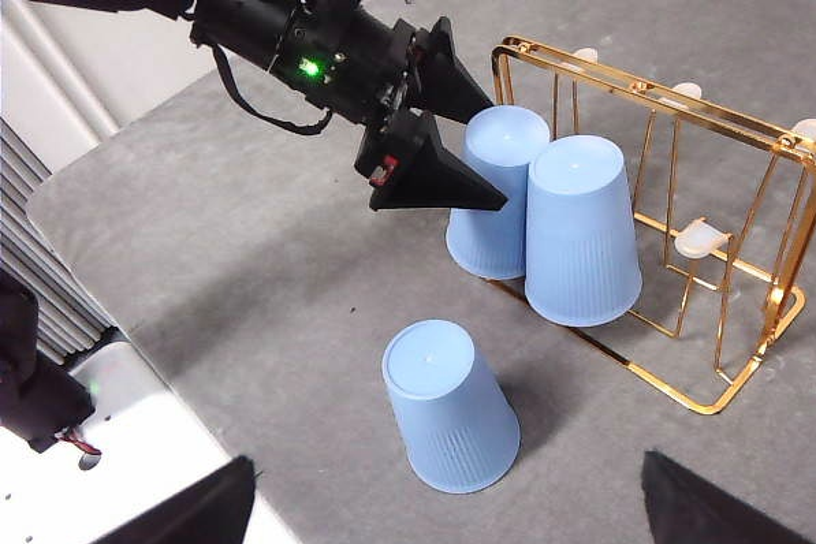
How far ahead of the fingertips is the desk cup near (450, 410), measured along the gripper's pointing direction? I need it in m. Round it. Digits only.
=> 0.20
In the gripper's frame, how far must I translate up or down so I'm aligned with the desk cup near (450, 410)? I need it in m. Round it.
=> 0.09 down
